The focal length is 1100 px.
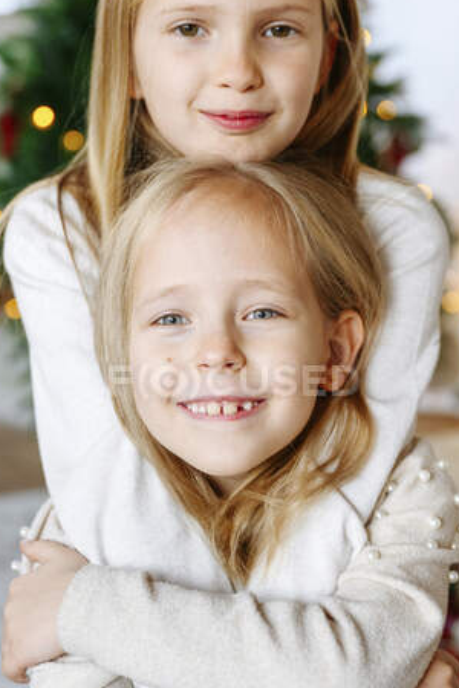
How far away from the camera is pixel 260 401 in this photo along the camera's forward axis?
100 centimetres

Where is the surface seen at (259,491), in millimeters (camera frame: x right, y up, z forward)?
(29, -145, 1094)

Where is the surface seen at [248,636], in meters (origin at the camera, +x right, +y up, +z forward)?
(0.02, -0.25, 0.95)

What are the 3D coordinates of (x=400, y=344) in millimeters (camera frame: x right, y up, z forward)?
(172, -1, 1112)

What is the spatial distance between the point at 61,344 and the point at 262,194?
0.25 meters

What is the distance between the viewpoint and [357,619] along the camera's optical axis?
0.97 meters

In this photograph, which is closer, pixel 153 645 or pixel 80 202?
pixel 153 645

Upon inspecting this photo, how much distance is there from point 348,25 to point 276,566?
0.58 meters

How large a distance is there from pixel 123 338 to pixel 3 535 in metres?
1.65

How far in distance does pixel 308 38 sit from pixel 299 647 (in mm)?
569

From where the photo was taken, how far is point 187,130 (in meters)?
1.08

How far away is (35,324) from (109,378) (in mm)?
108

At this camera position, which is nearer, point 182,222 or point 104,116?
point 182,222

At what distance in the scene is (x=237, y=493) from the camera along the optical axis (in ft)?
3.58

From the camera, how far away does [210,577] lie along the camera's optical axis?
1064 mm

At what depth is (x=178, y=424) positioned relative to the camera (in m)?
1.01

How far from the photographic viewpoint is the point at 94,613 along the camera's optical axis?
977 millimetres

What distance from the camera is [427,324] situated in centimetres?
113

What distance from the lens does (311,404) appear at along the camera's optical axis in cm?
104

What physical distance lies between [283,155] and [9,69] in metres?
1.28
